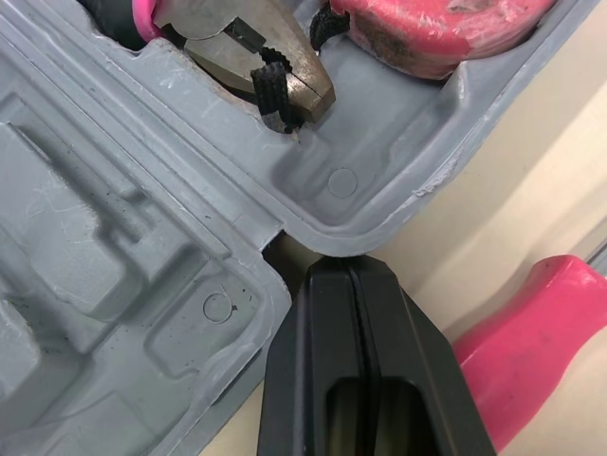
1. Give me the depth of pixel (x=34, y=240).
[A] 2 cm [B] 5 cm [C] 9 cm [D] 3 cm
[C]
2. Find the depth of pixel (x=392, y=21).
[A] 5 cm [B] 15 cm [C] 25 cm [D] 9 cm
[D]
3. Checking: how far is pixel (x=392, y=21) from pixel (x=583, y=92)?
[A] 6 cm [B] 3 cm
[A]
4. How far is pixel (x=583, y=92) from where the picture was taken?
[A] 3 cm [B] 6 cm [C] 10 cm [D] 2 cm
[C]
5. depth of pixel (x=320, y=85)
[A] 9 cm [B] 15 cm
[A]
6. Pixel (x=88, y=160) is how far from the camera?
[A] 5 cm [B] 10 cm
[B]
7. Is pixel (x=108, y=94) nearer than 20 cm to the camera or not?
[A] No [B] Yes
[B]
8. Please determine how far apart pixel (x=122, y=359) and pixel (x=34, y=240) are.
[A] 9 cm [B] 6 cm [C] 2 cm [D] 4 cm
[D]
